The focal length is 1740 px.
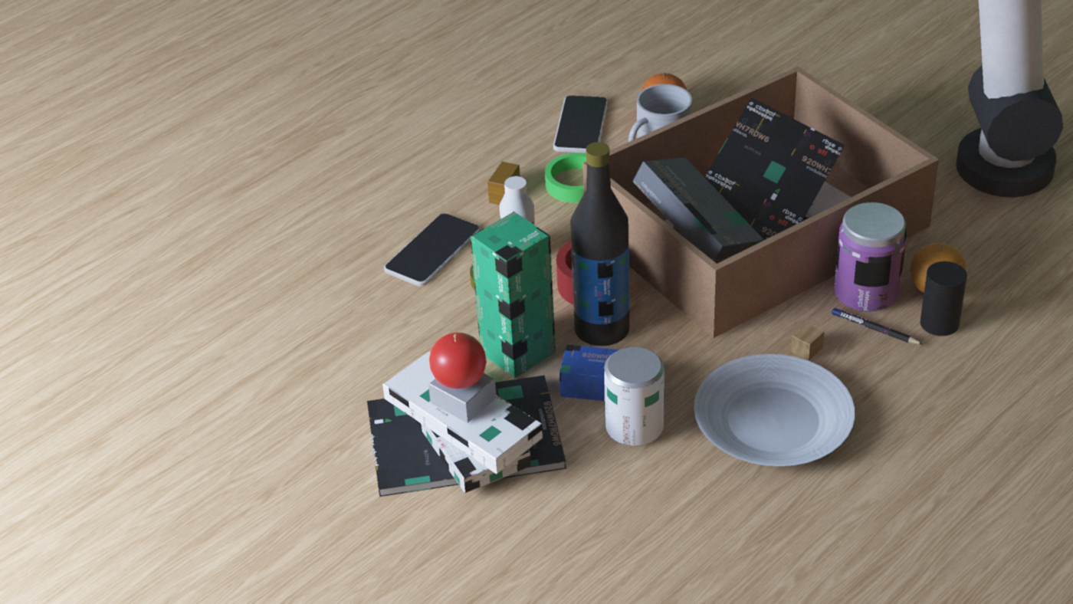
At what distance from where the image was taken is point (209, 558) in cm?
209.5

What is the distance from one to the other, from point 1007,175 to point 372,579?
3.707 feet

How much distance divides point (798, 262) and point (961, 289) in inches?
8.75

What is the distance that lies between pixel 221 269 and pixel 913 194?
0.995m

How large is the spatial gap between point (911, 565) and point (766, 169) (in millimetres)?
667

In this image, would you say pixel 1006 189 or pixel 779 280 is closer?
pixel 779 280

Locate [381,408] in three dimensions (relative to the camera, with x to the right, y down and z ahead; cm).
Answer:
(-20.2, 13.9, 225.8)

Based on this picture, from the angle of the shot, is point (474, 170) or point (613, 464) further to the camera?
point (474, 170)

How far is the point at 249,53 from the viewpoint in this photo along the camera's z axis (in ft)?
9.656

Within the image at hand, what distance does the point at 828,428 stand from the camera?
220.2 cm

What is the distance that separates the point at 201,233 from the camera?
2575 mm

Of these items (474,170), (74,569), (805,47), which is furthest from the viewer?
(805,47)

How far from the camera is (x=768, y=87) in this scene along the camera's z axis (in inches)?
102.33

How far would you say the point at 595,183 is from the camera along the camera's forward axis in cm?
219.9

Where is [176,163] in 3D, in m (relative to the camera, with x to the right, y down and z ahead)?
(-0.562, -0.216, 2.711)

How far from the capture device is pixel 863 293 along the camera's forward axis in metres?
2.354

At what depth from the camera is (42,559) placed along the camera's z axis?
210.5 cm
